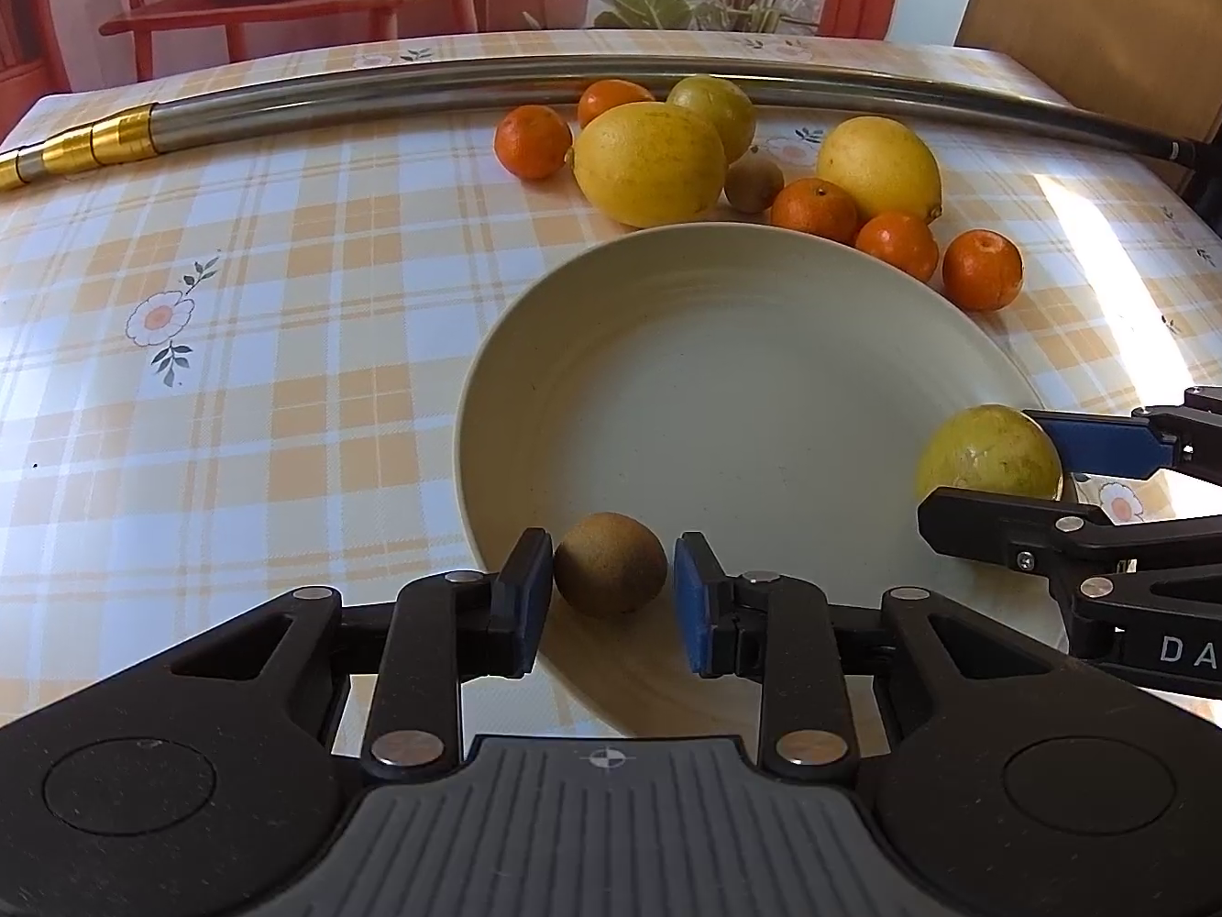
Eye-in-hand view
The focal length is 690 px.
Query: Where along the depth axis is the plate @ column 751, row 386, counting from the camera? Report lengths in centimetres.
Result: About 23.2 centimetres.
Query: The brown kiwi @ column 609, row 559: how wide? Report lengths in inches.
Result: About 1.0 inches.
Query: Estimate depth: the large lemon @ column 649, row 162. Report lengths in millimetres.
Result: About 255 millimetres.
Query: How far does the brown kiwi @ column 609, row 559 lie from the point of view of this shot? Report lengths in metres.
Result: About 0.147 metres.
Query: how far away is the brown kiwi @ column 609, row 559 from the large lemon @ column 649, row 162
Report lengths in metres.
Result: About 0.164 metres.
